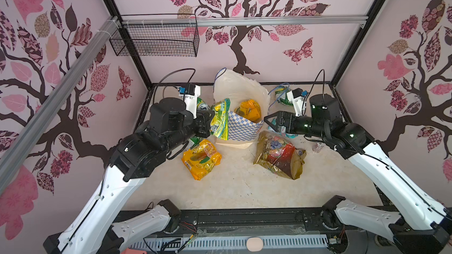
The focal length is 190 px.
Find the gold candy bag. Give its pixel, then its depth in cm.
(274, 151), 87.7 cm
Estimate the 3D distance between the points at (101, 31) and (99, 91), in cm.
24.8
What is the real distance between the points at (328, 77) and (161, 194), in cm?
116.7
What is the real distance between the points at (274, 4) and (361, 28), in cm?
45.9
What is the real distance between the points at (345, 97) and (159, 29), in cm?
111.6
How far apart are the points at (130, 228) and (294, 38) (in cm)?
105.7
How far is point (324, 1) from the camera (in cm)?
89.0
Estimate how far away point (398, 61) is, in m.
0.789
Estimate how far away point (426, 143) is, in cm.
68.4
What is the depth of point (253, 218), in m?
0.781
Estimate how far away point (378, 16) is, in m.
0.902
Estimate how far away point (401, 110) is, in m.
0.783
